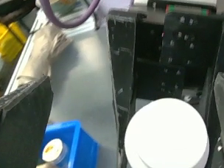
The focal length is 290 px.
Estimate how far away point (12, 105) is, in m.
0.101
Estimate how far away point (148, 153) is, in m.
0.148
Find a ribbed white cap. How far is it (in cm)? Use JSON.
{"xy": [167, 143], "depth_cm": 14.9}
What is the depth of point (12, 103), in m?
0.102
